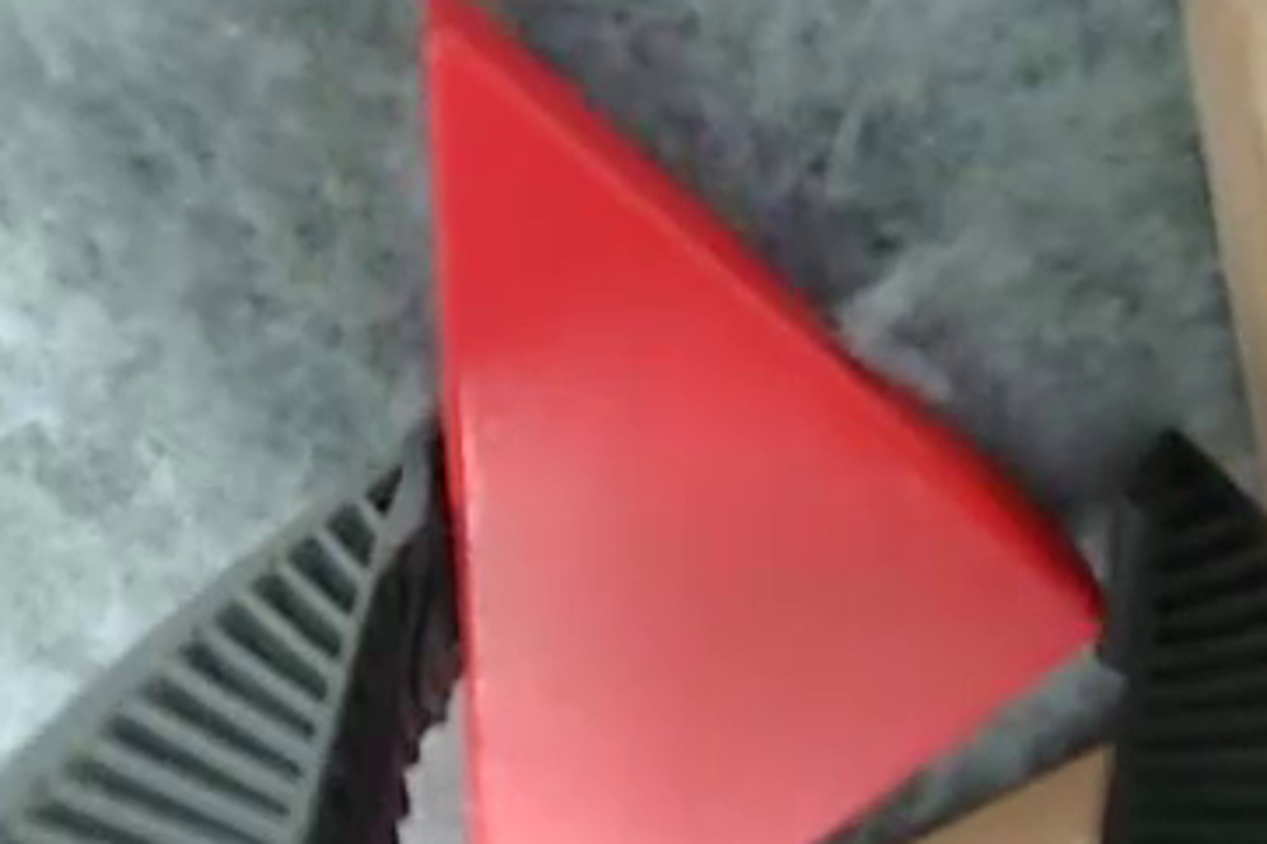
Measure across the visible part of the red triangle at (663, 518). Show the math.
Physical size ≈ 3.9 cm
Endpoints: (459, 531), (1018, 496)
Size in the image = sqrt((1018 - 459)^2 + (531 - 496)^2) = 560 px
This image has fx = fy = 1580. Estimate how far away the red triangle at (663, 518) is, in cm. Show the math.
Distance = focal length * physical size / size in the image = 1580 * 3.9 / 560 = 11.0 cm
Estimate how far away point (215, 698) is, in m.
0.095
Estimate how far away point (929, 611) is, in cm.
11.1
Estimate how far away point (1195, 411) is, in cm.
12.5
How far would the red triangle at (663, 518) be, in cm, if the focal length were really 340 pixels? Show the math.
Distance = focal length * physical size / size in the image = 340 * 3.9 / 560 = 2.4 cm
